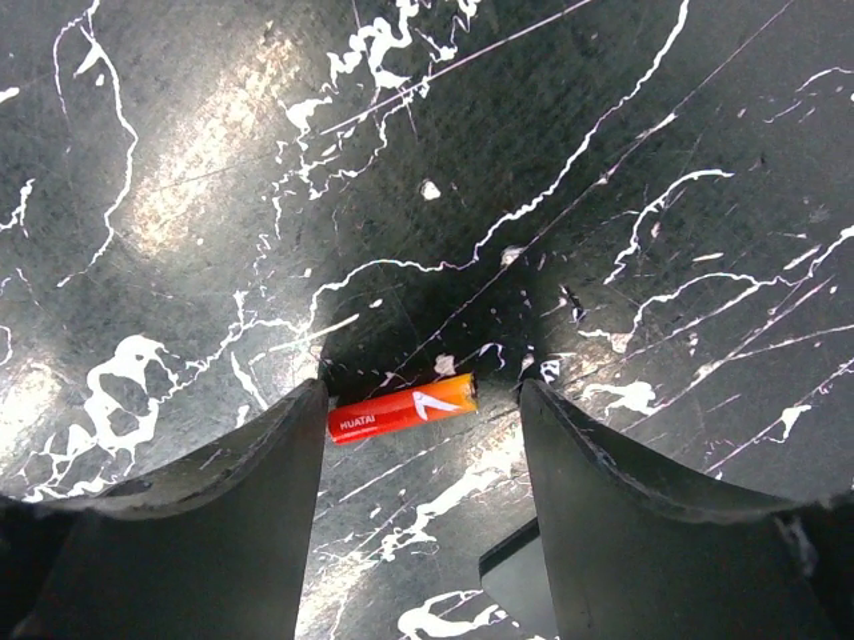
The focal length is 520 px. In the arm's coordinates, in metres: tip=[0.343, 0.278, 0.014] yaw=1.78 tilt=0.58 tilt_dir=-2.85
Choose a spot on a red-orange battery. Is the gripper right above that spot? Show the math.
Red-orange battery: at (446, 399)
Going straight down, the gripper lands at: (426, 393)
Offset right in the picture ≈ 0.006 m
Offset up in the picture ≈ 0.000 m
Picture right, in the arm's axes = (cos(yaw), sin(yaw)) = (cos(1.78), sin(1.78)) = (-0.208, 0.978)
Picture up, in the arm's axes = (-sin(yaw), cos(yaw)) = (-0.978, -0.208)
Move = offset right × picture right + offset up × picture up = 0.006 × (-0.208, 0.978) + 0.000 × (-0.978, -0.208) = (-0.001, 0.006) m
Target = tip + move = (0.343, 0.278) + (-0.001, 0.006) = (0.342, 0.284) m
Distance to move = √((-0.001)² + 0.006²) = 0.006 m
Lined up (within 0.02 m)? 0.006 < 0.02, so yes
